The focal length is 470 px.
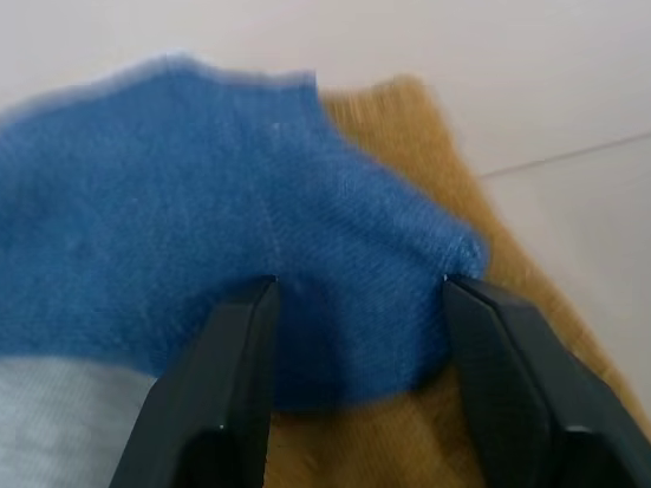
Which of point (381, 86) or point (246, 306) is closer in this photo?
point (246, 306)

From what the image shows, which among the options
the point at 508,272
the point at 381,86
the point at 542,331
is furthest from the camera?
the point at 381,86

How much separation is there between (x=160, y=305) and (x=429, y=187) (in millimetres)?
65

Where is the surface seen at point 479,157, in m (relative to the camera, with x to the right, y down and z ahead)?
(0.037, -0.021, 0.113)

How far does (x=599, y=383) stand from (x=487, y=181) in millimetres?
60

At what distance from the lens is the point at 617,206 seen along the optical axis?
4.20 inches

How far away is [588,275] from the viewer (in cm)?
9.6

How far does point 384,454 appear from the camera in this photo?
3.34 inches

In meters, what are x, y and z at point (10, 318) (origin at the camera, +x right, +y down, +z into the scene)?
(-0.064, 0.015, 0.092)

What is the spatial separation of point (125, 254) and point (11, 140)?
4.6 cm

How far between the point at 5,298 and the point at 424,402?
8.8 centimetres

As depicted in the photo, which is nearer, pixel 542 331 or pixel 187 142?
pixel 542 331

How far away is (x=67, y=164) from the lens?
10.8 cm

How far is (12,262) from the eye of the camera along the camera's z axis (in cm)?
9.9

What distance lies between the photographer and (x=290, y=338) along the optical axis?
0.097 m

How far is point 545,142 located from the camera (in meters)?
0.118

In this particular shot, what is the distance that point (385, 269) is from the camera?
0.098 meters

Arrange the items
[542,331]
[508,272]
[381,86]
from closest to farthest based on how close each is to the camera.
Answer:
[542,331] < [508,272] < [381,86]

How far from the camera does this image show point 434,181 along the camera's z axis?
0.360 feet

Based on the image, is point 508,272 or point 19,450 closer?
point 19,450

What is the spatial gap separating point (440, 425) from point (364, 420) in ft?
0.047

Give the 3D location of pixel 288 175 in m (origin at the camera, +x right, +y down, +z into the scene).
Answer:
(-0.008, -0.016, 0.107)

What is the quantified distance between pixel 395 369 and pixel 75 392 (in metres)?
0.063
